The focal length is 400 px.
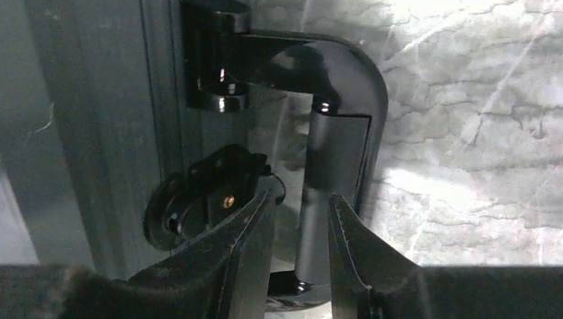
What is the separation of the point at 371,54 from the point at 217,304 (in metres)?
0.106

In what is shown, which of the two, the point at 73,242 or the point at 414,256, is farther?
the point at 414,256

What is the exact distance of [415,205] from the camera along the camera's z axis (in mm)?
161

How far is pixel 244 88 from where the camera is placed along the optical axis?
0.457 ft

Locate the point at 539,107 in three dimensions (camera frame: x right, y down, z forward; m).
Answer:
(0.082, -0.016, 0.119)

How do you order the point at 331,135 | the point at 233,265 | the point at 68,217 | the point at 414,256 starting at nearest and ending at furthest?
the point at 233,265, the point at 68,217, the point at 331,135, the point at 414,256

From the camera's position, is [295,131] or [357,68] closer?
[357,68]

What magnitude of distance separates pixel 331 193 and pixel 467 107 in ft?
0.195

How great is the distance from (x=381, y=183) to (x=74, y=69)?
118 mm

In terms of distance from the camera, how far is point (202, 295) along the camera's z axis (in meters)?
0.062

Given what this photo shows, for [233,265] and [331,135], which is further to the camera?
[331,135]

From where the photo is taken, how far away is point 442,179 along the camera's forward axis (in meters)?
0.149

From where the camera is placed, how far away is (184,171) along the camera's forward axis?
154 millimetres

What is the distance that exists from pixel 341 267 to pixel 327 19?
0.328 feet

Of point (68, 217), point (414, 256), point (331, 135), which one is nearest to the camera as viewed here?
point (68, 217)

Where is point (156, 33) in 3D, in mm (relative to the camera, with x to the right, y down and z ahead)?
(-37, -37, 121)

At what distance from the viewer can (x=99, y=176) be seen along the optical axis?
124 mm

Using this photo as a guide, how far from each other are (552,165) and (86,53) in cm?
14.4

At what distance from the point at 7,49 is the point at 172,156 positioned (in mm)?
61

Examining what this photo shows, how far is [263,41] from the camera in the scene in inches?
5.01

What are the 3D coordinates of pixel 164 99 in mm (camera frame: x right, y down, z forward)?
(-38, -20, 133)

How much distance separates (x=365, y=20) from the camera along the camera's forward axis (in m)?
0.140

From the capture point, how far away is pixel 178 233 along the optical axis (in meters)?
0.151
